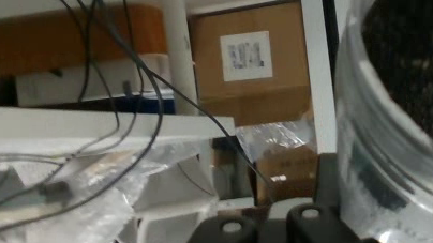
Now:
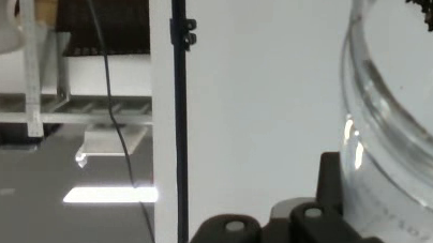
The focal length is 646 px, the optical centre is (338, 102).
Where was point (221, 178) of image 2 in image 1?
out of view
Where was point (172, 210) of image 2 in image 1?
out of view
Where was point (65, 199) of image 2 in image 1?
out of view
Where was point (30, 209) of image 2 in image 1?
out of view
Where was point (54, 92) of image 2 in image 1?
out of view
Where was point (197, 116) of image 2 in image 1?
out of view
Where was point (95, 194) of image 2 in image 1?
out of view
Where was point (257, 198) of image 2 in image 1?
out of view
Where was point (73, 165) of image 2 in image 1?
out of view
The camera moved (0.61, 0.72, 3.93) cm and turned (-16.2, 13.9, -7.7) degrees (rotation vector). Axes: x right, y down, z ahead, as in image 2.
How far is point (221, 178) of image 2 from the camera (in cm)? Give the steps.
Match in image 1: out of view, so can't triangulate
Estimated depth ≈ 107.5 cm
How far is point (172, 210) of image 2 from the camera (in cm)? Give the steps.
Match in image 1: out of view, so can't triangulate
Estimated depth ≈ 108.1 cm
